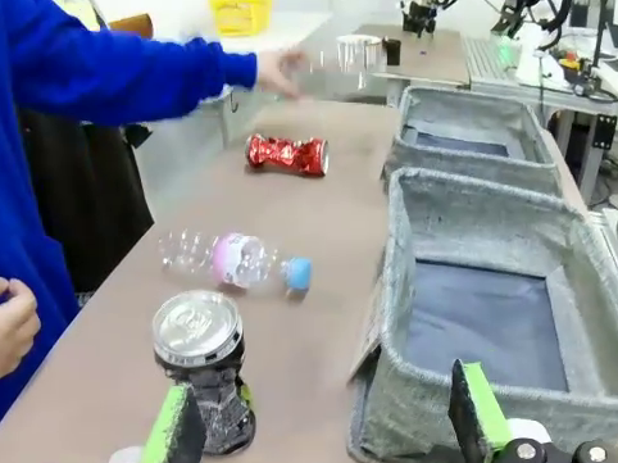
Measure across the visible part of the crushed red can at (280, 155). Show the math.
Actual size ≈ 12.2 cm
Opposite edges: (246, 153), (327, 158)
Size in pixels = √((327 - 246)² + (158 - 153)²) = 81 px
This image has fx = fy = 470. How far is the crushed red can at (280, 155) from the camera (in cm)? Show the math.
Depth = focal length · actual size / size in pixels = 470 · 12.2 / 81 = 70.8 cm
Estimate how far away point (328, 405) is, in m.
0.375
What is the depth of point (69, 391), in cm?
38.6
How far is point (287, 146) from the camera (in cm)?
68.4
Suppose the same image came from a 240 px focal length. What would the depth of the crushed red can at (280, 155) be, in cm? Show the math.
Depth = focal length · actual size / size in pixels = 240 · 12.2 / 81 = 36.1 cm
